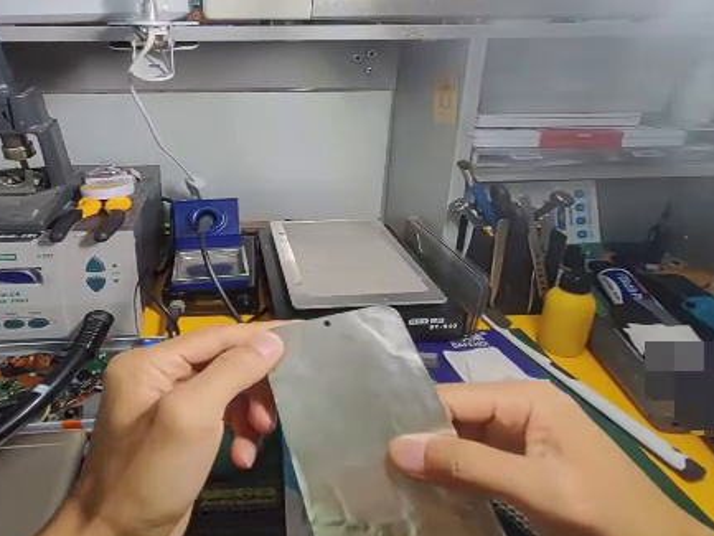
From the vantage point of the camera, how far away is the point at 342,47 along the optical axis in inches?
21.94

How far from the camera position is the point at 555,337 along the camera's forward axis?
525mm

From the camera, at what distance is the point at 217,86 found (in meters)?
0.570

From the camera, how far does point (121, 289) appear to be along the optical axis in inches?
16.74

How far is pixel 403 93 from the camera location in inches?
24.11

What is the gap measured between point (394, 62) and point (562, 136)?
0.723ft

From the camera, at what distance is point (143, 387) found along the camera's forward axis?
24.6cm

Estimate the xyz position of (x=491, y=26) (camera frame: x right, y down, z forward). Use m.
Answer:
(0.118, -0.264, 0.414)

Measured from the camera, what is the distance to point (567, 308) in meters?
0.507

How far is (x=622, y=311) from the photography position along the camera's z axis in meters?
0.558

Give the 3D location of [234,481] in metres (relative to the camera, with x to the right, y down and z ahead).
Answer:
(-0.077, 0.161, 0.372)

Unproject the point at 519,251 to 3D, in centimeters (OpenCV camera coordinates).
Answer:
(14.4, -2.5, 53.2)

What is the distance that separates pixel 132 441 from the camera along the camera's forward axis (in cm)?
22.7
